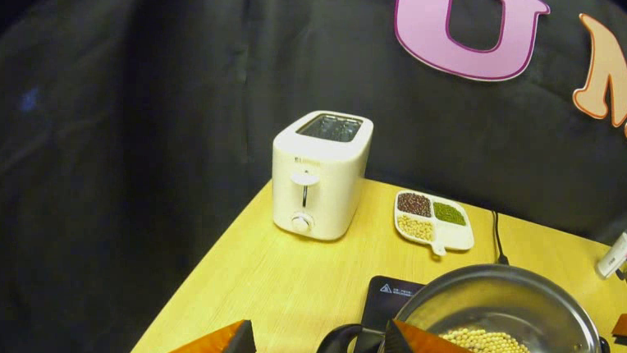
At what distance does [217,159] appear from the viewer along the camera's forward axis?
0.60m

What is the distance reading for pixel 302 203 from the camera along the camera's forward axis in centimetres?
37.4

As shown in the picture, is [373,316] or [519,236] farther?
[519,236]

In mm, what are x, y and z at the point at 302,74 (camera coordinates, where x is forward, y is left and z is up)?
(511, 23, 243)

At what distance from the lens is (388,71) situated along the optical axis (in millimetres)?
455

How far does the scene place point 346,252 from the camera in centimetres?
37.7

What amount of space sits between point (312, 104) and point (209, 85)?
0.22 m

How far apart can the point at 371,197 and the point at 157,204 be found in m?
0.45

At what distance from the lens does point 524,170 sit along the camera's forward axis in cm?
42.6

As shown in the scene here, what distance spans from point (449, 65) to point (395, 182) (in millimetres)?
311

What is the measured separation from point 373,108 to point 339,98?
0.07 meters

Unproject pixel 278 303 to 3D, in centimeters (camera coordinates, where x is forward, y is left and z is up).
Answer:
(28.6, 4.4, -17.6)

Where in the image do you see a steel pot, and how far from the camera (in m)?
[501,307], 0.183 m

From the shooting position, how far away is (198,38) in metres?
0.42

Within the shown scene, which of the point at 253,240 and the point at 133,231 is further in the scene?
the point at 133,231

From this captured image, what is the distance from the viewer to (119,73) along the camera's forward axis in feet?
1.00

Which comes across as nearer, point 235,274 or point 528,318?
point 528,318

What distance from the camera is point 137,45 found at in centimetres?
31.2

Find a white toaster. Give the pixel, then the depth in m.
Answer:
(320,176), 0.345 m

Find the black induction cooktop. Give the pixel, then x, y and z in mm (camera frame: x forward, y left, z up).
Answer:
(392, 295), at (254, -89, -148)
